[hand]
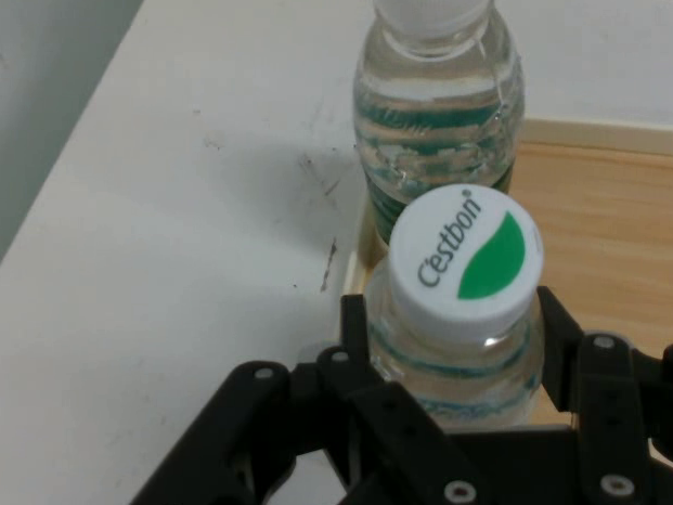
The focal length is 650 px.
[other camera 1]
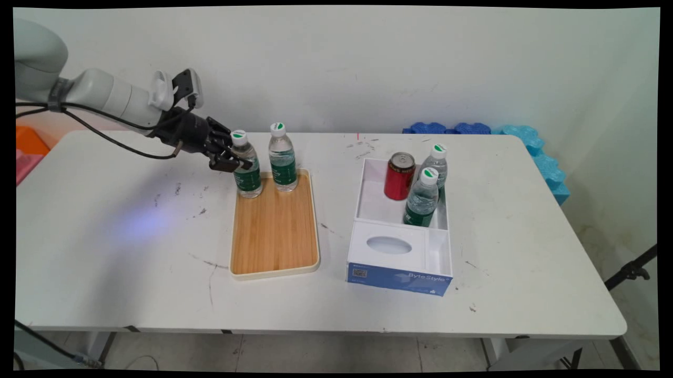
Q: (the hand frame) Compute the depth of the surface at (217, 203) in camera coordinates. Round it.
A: The surface at (217, 203) lies at roughly 36cm from the camera.
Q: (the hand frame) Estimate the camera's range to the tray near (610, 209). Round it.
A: From the lens, the tray near (610, 209) is about 33cm away.
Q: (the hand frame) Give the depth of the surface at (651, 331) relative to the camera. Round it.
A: In camera coordinates, the surface at (651, 331) has a depth of 30cm.
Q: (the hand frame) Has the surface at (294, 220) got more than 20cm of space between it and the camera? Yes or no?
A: yes
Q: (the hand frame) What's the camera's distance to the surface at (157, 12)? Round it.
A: The picture puts the surface at (157, 12) at a depth of 42cm.
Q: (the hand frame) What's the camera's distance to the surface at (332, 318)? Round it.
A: The depth at the surface at (332, 318) is 33cm.
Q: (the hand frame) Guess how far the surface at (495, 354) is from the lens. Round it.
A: The estimated depth of the surface at (495, 354) from the camera is 16cm.
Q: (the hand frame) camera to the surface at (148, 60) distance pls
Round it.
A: The depth at the surface at (148, 60) is 41cm.
